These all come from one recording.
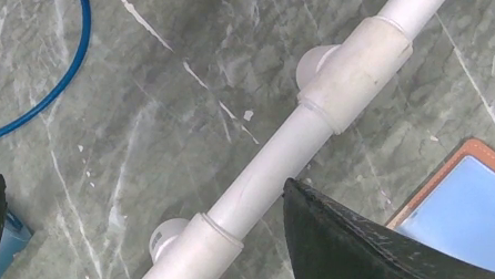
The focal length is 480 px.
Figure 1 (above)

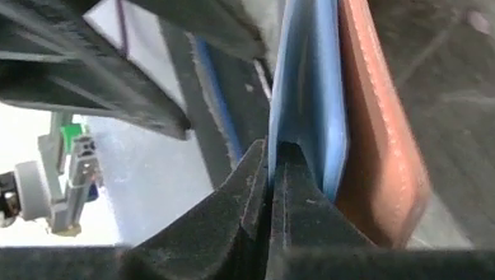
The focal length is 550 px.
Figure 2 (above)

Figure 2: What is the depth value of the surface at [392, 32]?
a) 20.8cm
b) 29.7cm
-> a
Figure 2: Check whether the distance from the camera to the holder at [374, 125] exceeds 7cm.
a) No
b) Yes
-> b
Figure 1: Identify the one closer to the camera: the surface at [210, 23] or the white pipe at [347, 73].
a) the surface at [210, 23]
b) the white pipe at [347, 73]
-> b
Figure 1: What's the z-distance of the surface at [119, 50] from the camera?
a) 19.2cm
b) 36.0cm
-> b
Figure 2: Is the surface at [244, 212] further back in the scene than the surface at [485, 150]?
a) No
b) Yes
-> a
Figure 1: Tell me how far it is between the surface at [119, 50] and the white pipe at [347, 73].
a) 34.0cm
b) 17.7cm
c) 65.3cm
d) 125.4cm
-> b
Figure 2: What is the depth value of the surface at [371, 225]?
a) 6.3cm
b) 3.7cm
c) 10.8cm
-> c
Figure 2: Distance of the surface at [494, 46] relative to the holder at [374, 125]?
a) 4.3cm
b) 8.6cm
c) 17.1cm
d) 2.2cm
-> b
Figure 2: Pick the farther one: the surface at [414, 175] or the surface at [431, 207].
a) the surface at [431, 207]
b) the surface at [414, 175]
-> a
